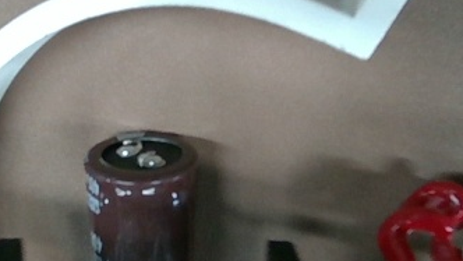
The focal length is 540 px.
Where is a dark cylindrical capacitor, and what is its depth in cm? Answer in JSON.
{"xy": [140, 184], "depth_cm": 13.3}
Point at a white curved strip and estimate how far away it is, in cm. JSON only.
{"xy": [350, 20], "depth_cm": 11.4}
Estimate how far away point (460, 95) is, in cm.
13.8
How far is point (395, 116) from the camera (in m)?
0.142
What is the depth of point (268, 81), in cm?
14.6
